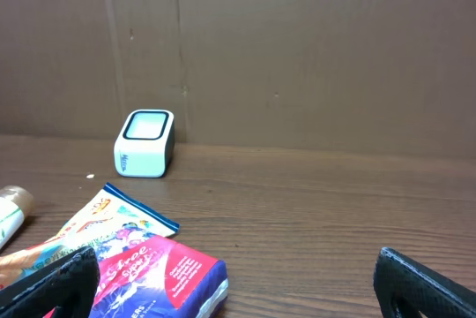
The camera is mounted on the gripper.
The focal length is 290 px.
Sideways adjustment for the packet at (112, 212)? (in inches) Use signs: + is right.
-6.0

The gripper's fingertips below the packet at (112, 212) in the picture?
yes

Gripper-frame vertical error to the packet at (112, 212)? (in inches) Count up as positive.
-5.3

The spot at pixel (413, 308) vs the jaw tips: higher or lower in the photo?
lower

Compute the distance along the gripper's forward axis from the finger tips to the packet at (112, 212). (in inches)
8.6

